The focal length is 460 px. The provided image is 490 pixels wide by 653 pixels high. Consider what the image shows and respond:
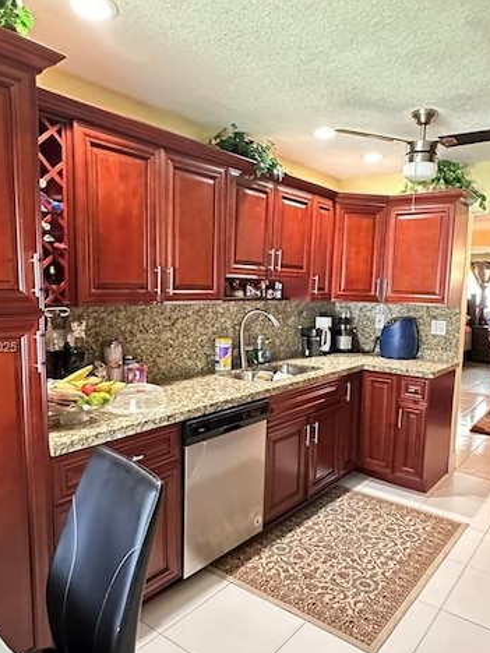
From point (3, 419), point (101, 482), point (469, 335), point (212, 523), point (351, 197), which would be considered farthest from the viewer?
point (469, 335)

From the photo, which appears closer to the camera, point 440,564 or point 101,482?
point 101,482

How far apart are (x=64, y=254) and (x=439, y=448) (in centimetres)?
294

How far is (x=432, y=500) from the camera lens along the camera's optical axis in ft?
10.7

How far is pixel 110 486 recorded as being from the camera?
124 centimetres

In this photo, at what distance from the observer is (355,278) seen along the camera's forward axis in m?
3.83

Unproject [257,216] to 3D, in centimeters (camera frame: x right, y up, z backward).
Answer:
(10, 71, -311)

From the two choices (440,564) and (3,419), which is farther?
(440,564)

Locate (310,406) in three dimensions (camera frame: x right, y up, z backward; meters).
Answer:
(0.45, -0.55, -3.05)

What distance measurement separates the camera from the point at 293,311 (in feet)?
12.9

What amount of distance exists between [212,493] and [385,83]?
226 centimetres

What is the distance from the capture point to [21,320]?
5.20ft

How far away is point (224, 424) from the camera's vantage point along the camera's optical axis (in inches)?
94.4

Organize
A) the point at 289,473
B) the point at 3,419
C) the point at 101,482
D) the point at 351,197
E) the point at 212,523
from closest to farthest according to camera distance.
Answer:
the point at 101,482
the point at 3,419
the point at 212,523
the point at 289,473
the point at 351,197

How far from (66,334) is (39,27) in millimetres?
1314

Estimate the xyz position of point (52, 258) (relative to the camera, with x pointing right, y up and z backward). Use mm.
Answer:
(-841, 291, -2158)

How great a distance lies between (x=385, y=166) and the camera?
12.9ft

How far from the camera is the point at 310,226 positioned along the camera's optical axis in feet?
11.7

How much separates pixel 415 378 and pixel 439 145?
5.15ft

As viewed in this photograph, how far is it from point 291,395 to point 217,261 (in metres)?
0.94

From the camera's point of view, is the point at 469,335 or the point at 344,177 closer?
the point at 344,177

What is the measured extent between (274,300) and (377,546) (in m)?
1.89

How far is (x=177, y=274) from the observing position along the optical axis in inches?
103
